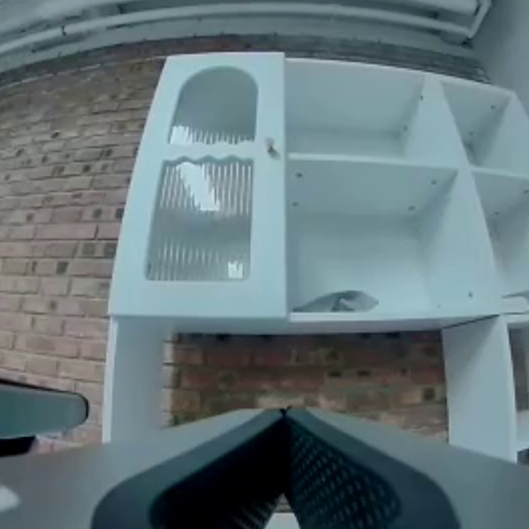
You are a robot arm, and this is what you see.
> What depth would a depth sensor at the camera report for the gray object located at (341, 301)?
59.2 cm.
